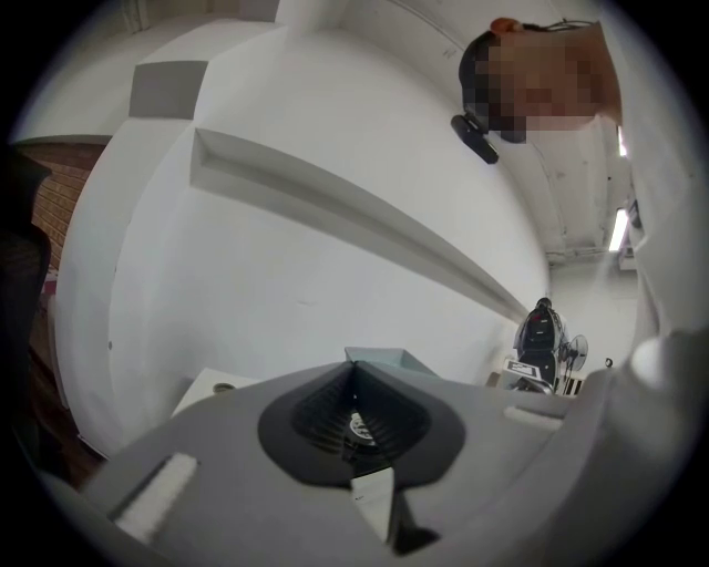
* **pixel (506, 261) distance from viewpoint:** 1119 millimetres
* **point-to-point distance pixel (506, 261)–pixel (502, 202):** 578 millimetres
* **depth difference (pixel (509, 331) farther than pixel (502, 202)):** 415 millimetres
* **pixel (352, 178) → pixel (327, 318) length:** 526 millimetres
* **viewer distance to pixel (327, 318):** 646 millimetres
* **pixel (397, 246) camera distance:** 798 millimetres
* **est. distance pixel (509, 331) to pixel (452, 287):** 1483 millimetres
